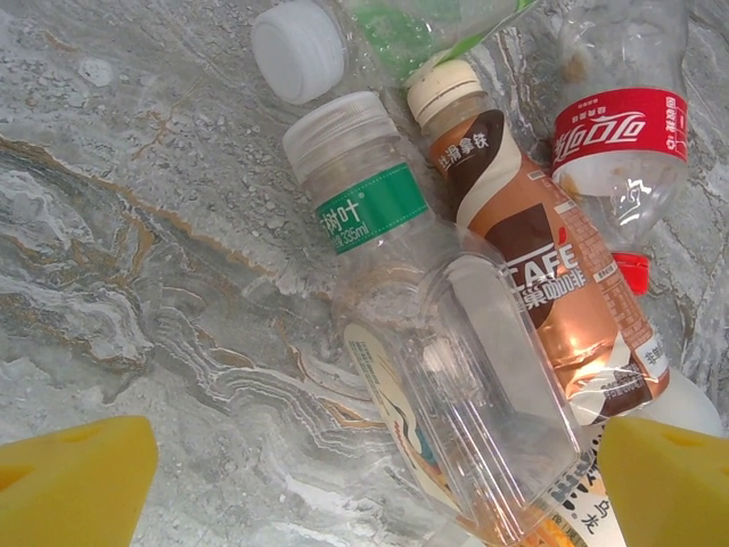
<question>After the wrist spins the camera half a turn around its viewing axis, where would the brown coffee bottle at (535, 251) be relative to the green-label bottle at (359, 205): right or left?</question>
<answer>Left.</answer>
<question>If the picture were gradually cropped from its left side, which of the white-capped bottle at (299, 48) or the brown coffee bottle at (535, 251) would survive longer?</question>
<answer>The brown coffee bottle.</answer>
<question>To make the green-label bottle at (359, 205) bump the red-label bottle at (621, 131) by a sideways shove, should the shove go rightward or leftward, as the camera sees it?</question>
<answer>Rightward.</answer>
